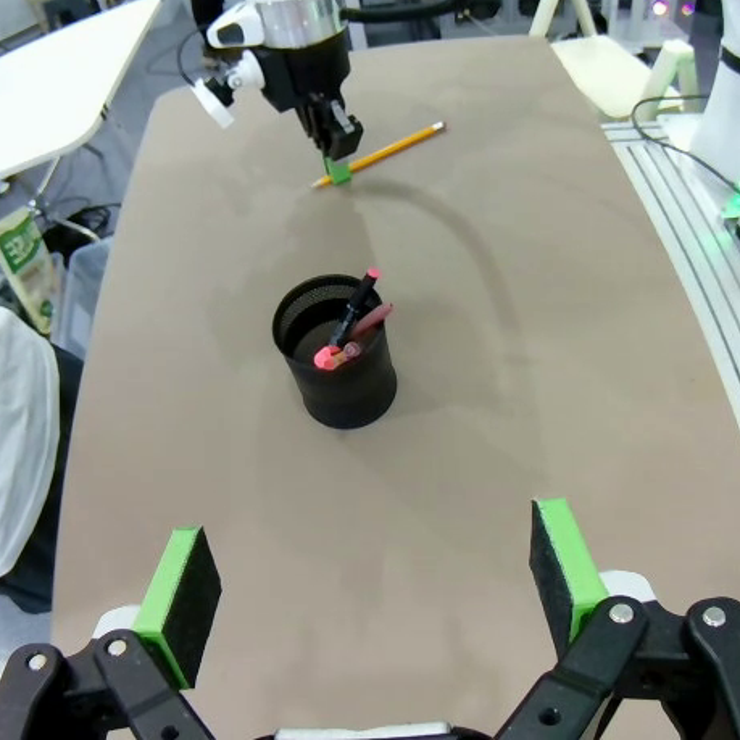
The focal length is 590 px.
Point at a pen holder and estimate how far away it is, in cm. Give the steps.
Pixel: (347, 397)
Opposite edges: (304, 282), (370, 422)
Size in the image = √((370 - 304)² + (422 - 282)²) = 155 px
Physical size ≈ 12.5 cm
Depth = focal length × physical size / size in the image = 590 × 12.5 / 155 = 47.6 cm
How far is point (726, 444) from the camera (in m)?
0.423
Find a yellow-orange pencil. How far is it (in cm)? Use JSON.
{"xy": [436, 128], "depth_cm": 65.7}
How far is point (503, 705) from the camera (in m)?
0.355
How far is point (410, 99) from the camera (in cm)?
70.7
